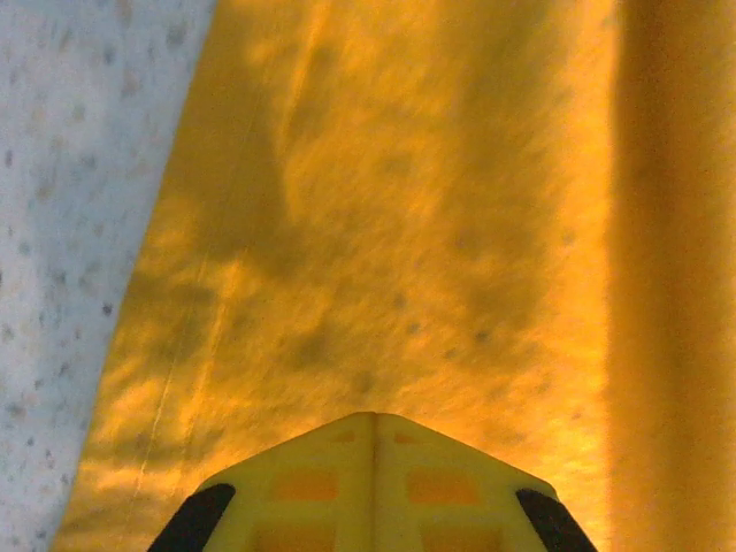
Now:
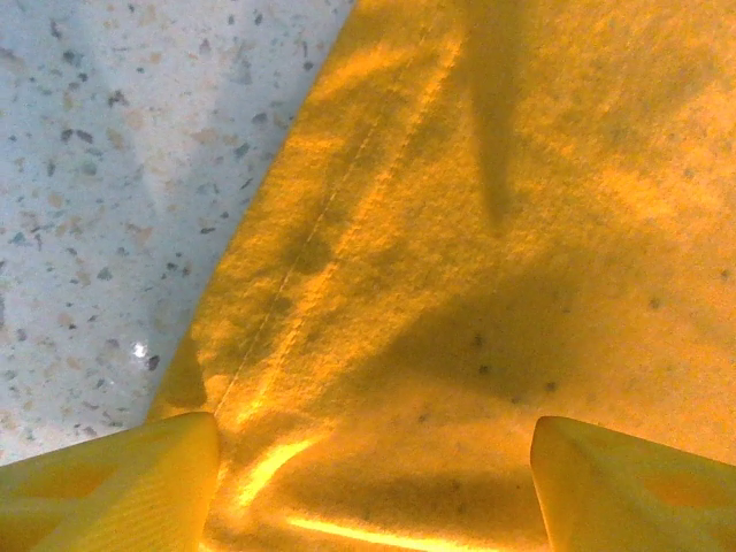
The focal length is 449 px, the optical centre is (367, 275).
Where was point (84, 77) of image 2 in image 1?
out of view
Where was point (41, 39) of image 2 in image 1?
out of view
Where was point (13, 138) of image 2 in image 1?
out of view
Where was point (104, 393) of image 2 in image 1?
out of view
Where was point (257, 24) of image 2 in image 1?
out of view
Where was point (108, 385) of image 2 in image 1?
out of view
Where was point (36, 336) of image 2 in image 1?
out of view
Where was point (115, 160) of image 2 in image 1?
out of view
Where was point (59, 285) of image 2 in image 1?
out of view
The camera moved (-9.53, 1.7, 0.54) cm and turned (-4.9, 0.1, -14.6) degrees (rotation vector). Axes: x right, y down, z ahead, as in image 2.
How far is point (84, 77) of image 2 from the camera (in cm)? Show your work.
Same point in image 1: out of view, so can't triangulate
Depth: about 8.0 cm
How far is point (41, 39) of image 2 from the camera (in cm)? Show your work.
Same point in image 1: out of view, so can't triangulate
Depth: about 7.8 cm
